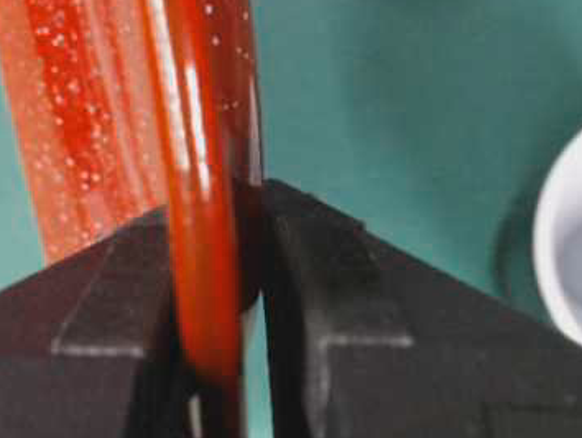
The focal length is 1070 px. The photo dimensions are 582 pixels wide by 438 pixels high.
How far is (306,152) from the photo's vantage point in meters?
0.36

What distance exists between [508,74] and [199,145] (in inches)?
10.83

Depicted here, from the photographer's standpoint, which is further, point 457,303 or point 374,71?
point 374,71

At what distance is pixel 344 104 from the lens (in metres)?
0.36

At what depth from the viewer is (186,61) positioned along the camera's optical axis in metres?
0.10

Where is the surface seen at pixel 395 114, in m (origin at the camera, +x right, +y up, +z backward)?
(0.035, 0.035, -0.358)

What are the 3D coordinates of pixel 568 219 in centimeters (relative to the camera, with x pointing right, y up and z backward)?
(8.4, 0.0, -32.9)

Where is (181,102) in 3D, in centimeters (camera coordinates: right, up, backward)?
(-1.0, 1.1, -9.9)

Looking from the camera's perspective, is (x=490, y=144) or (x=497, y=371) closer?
(x=497, y=371)

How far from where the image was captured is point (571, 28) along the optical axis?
0.36 meters

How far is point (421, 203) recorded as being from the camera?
0.35 m

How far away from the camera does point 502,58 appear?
14.21 inches

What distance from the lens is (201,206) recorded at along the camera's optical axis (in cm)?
10.3

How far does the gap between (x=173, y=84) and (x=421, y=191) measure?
0.863ft

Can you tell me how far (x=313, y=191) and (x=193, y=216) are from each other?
253 millimetres

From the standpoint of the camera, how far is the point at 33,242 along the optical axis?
349 millimetres

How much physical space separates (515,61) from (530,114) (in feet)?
0.06

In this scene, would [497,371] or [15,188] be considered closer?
[497,371]

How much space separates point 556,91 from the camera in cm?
36.0

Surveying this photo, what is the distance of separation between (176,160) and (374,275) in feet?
0.07

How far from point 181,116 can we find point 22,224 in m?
0.26
